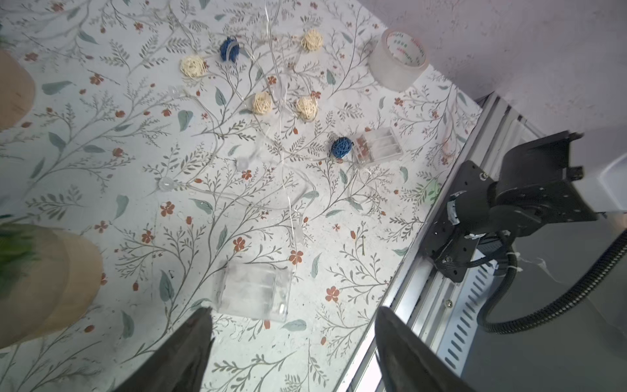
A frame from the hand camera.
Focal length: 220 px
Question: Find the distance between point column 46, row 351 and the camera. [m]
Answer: 0.207 meters

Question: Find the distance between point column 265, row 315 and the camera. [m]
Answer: 0.254 meters

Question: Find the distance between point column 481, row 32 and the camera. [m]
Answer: 0.432 meters

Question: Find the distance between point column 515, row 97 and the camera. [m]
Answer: 0.461 meters

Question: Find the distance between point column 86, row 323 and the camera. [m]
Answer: 0.219 meters

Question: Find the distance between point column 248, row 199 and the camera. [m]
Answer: 0.289 meters

